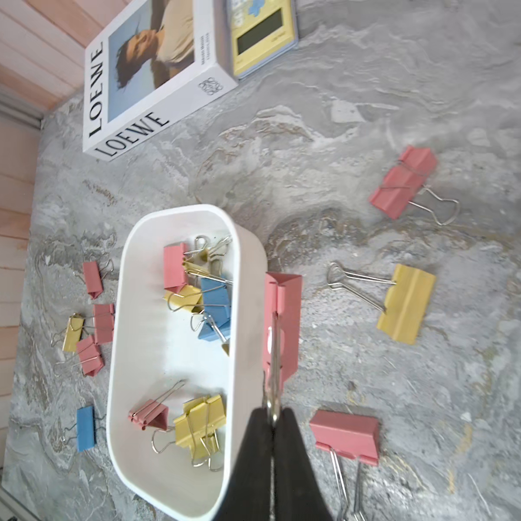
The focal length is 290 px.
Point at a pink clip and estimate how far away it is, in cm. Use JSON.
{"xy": [344, 433], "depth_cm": 22.6}
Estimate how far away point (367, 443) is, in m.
0.219
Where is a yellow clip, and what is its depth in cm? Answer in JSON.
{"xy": [408, 295], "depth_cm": 21.0}
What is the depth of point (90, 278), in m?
0.447
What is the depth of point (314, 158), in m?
0.286
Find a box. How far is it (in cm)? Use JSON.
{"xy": [159, 62], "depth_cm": 37.0}
